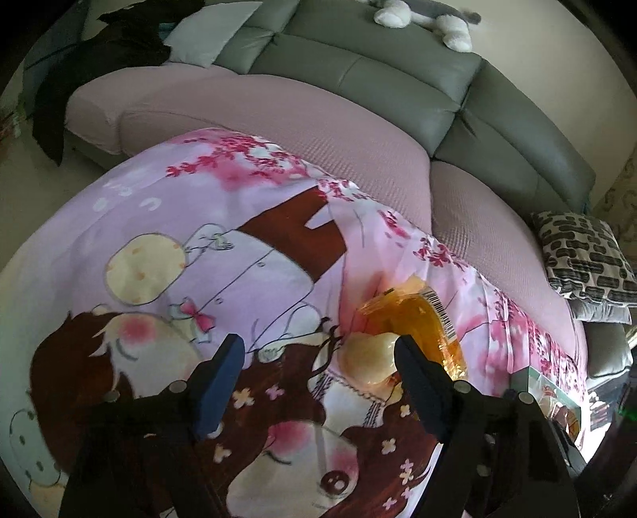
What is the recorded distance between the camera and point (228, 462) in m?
0.107

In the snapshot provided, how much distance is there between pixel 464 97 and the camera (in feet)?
2.049

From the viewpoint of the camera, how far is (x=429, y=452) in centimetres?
14.3

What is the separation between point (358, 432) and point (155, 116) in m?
0.628

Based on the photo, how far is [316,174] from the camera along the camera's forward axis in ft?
0.947

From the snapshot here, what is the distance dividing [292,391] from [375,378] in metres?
0.057

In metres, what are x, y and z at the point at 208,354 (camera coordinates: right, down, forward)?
(-0.068, 0.049, 0.136)

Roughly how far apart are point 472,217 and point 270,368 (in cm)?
48.7

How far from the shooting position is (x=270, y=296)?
0.556ft

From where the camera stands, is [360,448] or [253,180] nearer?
[360,448]

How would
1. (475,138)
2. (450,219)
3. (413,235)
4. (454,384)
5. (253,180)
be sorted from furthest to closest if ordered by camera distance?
1. (475,138)
2. (450,219)
3. (413,235)
4. (253,180)
5. (454,384)

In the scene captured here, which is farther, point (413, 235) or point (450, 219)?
point (450, 219)

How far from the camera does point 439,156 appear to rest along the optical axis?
0.720 metres

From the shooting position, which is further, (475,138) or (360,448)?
(475,138)

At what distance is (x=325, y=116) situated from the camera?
18.43 inches

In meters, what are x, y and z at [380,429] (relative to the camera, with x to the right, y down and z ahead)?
(0.045, 0.111, 0.147)

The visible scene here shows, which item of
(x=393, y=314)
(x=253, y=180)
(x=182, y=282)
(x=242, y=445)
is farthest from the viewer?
(x=253, y=180)

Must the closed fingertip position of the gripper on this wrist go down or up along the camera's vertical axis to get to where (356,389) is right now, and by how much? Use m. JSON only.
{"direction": "down", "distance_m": 0.047}

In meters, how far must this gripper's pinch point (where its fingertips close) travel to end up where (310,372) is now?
0.041

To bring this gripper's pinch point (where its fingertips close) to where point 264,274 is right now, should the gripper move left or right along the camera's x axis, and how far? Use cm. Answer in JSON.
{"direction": "left", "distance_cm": 3.8}

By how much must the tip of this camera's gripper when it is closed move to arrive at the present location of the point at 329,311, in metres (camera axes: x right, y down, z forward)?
(0.009, -0.007, 0.052)

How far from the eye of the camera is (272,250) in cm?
19.2

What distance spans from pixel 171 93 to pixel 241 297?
23.29 inches

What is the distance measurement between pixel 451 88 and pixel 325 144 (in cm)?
70.3

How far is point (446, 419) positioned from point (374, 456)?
10.8 centimetres

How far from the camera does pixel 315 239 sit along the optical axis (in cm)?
21.7

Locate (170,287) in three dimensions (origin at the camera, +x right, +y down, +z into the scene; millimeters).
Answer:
(-100, 8, 144)
